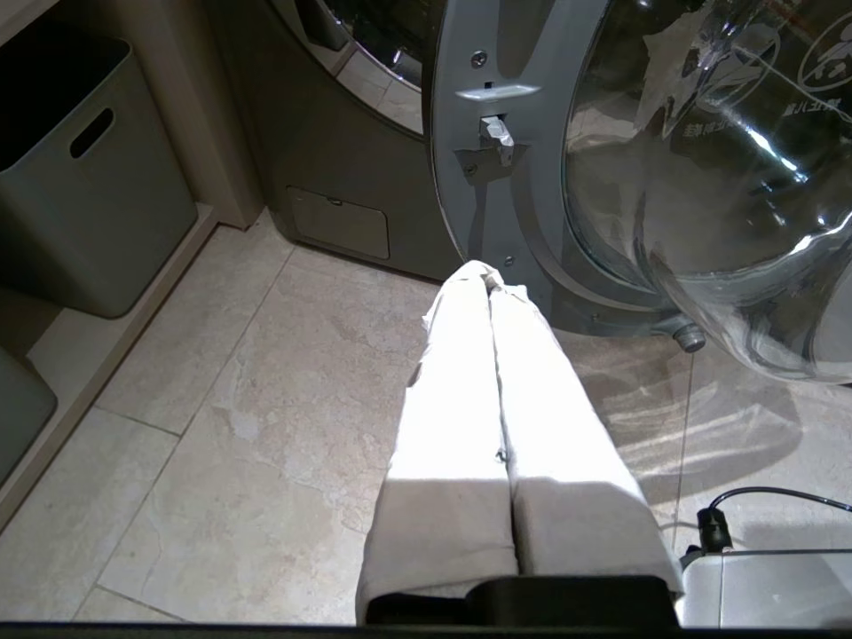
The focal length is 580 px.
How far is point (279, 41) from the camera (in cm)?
68.6
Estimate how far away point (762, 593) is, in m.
0.498
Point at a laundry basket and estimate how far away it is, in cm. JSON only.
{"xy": [29, 165], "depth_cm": 64.8}
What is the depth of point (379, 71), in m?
0.652
